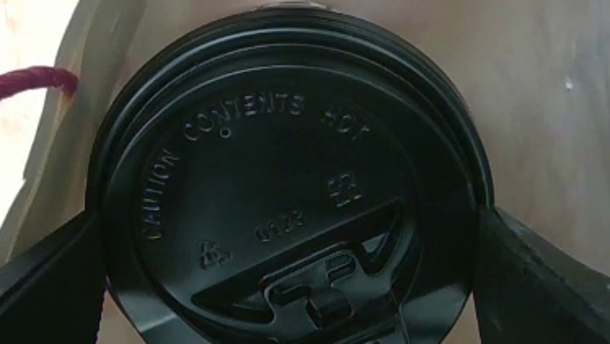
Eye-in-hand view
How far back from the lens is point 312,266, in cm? Approx. 15 centimeters.
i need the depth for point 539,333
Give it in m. Approx. 0.11 meters.
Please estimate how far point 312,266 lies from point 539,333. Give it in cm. Approx. 5 centimeters.
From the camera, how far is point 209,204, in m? Approx. 0.14 meters.
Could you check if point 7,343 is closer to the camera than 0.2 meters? Yes.
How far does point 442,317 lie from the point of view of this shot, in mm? Approx. 148 millimeters.
